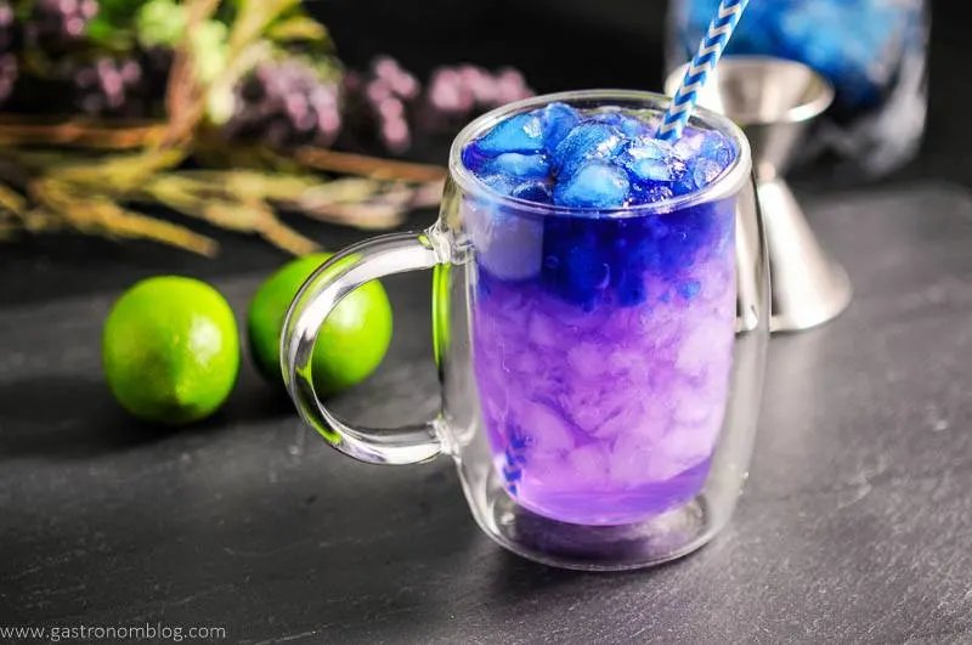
Q: Next: overall length of the stainless steel jigger at (774, 148). Roughly is fine. Say it as you would aloud.
A: nine centimetres
Q: would the stainless steel jigger at (774, 148) be more than 8 centimetres across
A: no
Q: Jaw opening for the green lime at (170, 350)? Roughly is fine. Say it as you would aloud.
A: four centimetres
Q: Give me the width of the purple cocktail at (602, 311), please. Roughly is fine. Say it as you would aloud.
A: seven centimetres
Q: Quick check: width of the second green lime at (337, 335)? Roughly is fine. Say it as you would aloud.
A: four centimetres
Q: What's the actual width across the clear glass mug at (576, 357)? Roughly is fine. Say it as you would aloud.
A: thirteen centimetres
Q: how long is the purple cocktail at (602, 311) actually, not in the image
Roughly is fine. Say it as you would aloud.
A: eleven centimetres
